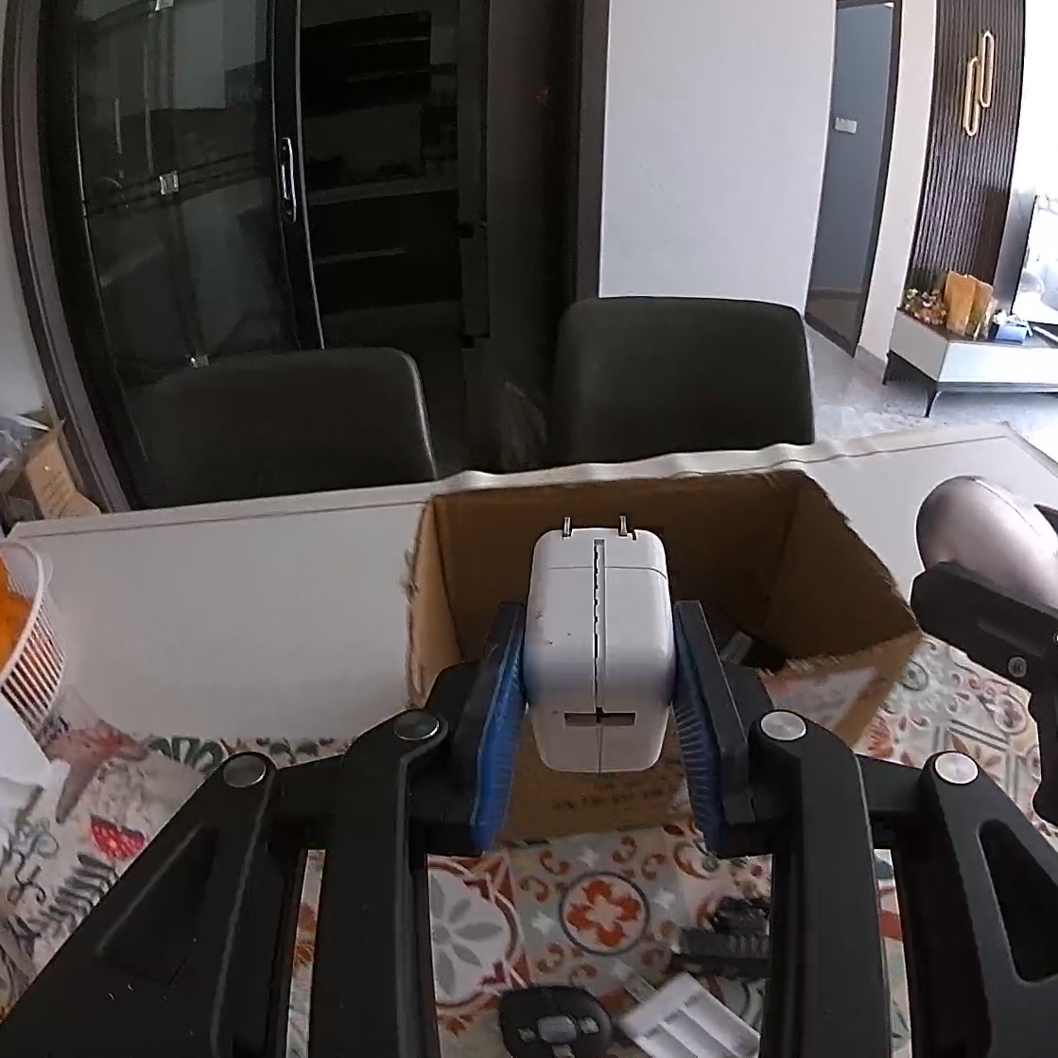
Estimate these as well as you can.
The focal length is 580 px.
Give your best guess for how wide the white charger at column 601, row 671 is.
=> 2.8 cm
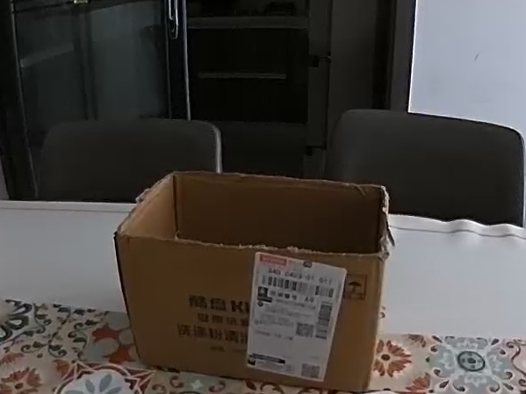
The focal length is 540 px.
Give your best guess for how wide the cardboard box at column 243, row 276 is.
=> 23.3 cm
